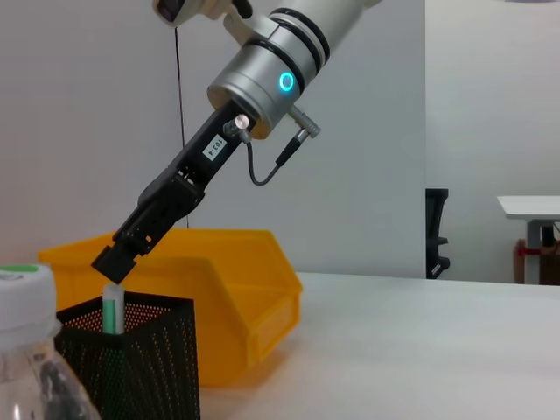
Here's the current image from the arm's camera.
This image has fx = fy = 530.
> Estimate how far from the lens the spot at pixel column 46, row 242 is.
Roughly 62.8 cm from the viewpoint.
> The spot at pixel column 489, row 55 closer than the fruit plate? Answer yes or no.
I can't find the fruit plate in this picture.
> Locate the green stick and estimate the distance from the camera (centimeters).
column 110, row 311, 35.9 cm
